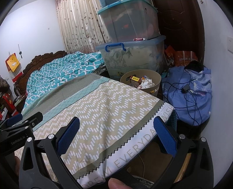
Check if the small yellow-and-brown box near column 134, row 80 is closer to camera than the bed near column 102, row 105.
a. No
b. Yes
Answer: a
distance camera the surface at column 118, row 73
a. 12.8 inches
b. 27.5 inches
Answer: b
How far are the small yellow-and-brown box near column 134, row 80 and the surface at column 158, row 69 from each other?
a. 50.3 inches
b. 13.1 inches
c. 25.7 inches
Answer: b
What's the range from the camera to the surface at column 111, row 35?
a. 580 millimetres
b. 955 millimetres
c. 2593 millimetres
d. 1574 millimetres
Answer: a
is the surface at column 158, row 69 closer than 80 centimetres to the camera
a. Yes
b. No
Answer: a
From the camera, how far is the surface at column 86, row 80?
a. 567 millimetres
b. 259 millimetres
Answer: a
